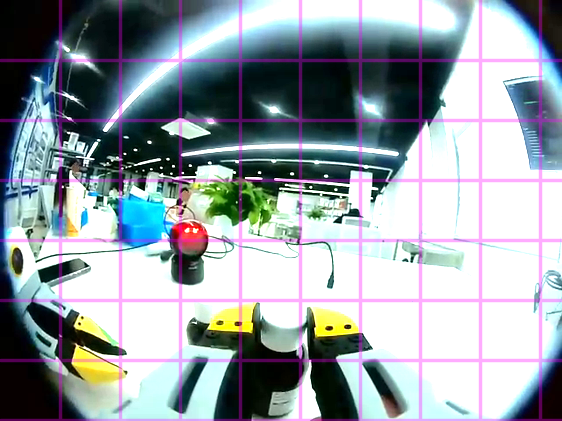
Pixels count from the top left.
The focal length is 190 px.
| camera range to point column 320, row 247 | 45 in |
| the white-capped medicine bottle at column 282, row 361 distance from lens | 4 in |
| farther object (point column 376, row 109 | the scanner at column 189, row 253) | point column 376, row 109 |
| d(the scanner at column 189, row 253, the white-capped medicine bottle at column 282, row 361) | 12 in |
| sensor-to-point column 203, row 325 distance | 5 in |
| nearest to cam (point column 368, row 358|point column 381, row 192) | point column 368, row 358 |
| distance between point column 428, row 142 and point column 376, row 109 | 41 in |
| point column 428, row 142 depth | 87 in |
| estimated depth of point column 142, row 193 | 19 in |
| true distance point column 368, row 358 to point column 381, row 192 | 248 in |
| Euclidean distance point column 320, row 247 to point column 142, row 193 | 39 in |
